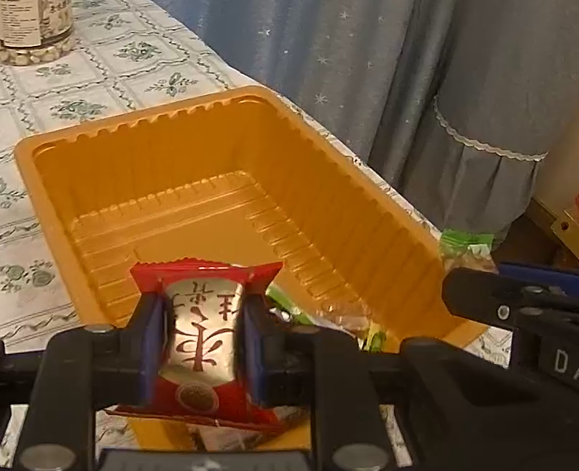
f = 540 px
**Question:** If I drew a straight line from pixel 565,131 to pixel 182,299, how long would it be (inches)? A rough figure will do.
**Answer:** 63 in

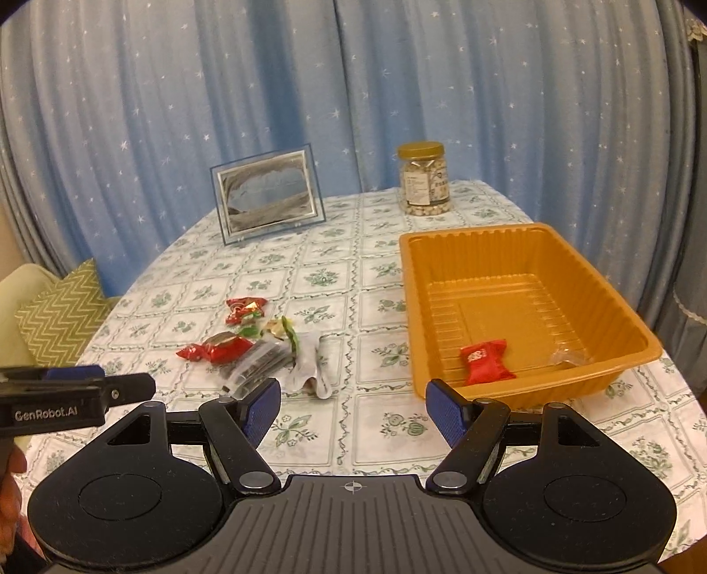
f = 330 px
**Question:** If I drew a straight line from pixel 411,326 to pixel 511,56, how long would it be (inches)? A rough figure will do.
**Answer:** 36 in

